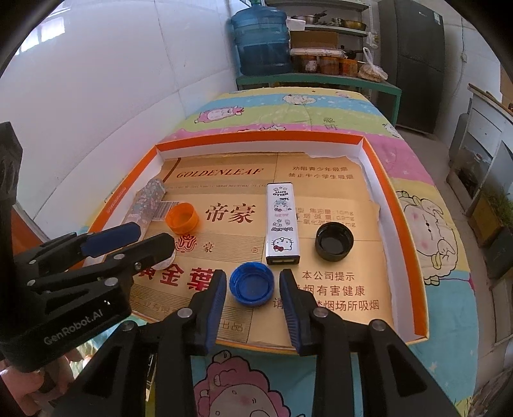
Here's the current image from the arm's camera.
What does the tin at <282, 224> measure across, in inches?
0.9 inches
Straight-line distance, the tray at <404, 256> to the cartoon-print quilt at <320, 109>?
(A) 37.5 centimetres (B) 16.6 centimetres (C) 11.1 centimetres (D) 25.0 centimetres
(A) 37.5 centimetres
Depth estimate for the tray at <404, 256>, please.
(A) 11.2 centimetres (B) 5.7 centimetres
(A) 11.2 centimetres
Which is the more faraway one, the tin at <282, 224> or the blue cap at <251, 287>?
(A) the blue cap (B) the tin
(B) the tin
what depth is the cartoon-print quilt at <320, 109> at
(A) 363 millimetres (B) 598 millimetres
(A) 363 millimetres
